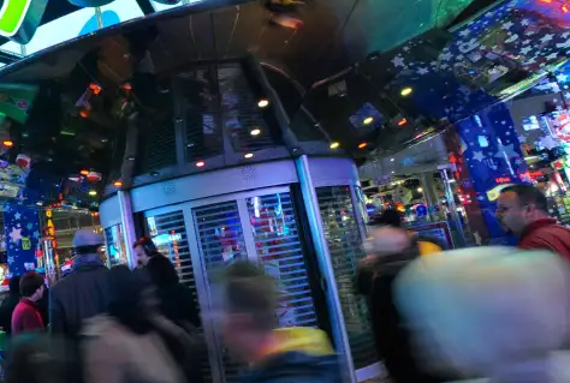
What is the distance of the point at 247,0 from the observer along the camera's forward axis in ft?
13.4

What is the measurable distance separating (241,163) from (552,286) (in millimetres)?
5700

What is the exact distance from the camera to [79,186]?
813cm

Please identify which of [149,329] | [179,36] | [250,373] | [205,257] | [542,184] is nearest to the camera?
[250,373]

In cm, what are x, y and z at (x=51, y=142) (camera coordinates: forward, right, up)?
(630, -292, 61)

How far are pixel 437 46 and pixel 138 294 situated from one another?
411 centimetres

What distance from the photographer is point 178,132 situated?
6.27 meters

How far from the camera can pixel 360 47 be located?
18.6 ft

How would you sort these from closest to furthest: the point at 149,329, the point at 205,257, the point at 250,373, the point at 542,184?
the point at 250,373
the point at 149,329
the point at 205,257
the point at 542,184

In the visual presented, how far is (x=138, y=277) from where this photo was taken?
3766 millimetres

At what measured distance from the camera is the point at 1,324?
703 centimetres

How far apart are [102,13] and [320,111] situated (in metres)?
5.63

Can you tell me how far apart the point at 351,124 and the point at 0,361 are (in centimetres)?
566

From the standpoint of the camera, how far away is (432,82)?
6898 millimetres

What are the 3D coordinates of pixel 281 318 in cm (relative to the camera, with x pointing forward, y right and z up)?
(682, -6, -157)

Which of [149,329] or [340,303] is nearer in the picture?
[149,329]

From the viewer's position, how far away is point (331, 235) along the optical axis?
7.17 meters

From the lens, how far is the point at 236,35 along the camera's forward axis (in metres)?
4.92

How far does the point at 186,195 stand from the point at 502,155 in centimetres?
574

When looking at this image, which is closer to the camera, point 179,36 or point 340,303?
point 179,36

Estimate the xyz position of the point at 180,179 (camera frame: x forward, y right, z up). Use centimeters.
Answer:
(686, -137, 16)

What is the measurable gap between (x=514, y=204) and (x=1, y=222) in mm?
11548

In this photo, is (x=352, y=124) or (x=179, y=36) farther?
(x=352, y=124)
